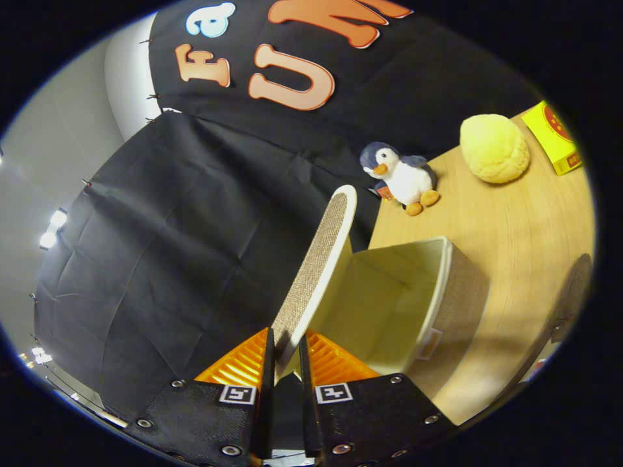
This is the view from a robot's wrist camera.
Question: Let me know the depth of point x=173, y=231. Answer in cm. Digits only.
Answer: 71.4

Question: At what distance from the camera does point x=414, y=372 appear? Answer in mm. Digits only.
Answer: 135

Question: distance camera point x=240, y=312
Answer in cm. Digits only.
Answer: 69.6

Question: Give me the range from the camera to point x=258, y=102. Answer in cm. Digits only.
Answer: 70.7

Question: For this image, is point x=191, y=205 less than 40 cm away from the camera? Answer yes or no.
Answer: No

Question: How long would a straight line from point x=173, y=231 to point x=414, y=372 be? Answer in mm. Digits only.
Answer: 875

